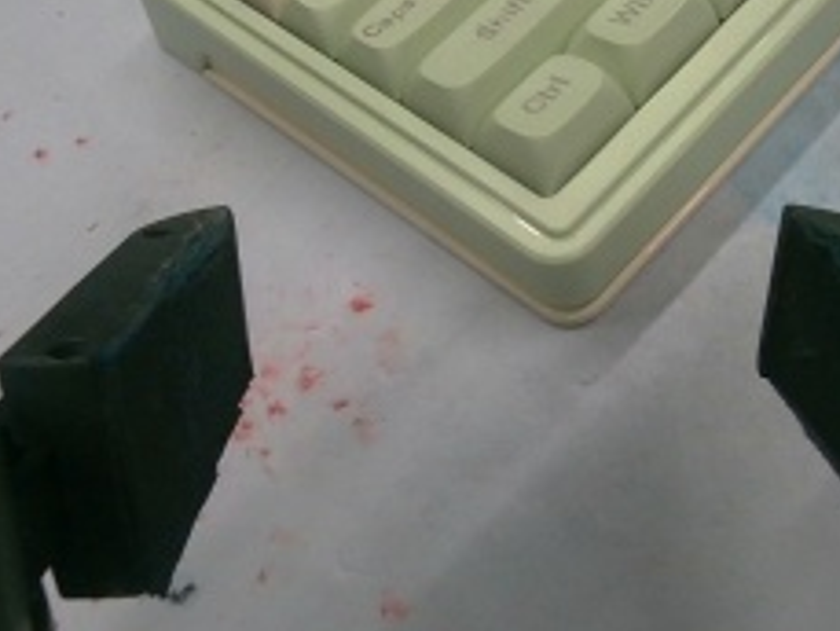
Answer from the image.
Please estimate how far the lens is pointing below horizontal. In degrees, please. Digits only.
56
